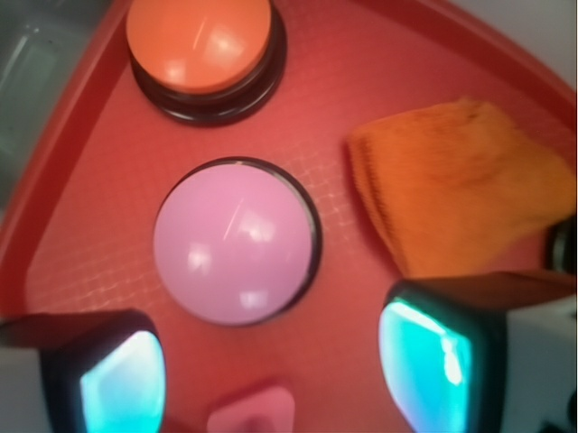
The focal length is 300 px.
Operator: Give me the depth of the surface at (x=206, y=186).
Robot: 13.0 cm
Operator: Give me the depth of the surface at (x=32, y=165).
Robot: 14.6 cm
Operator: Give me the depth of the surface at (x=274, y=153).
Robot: 16.4 cm
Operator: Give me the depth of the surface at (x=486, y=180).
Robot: 13.4 cm
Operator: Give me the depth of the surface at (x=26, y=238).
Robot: 15.4 cm
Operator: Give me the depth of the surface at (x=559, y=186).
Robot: 13.5 cm
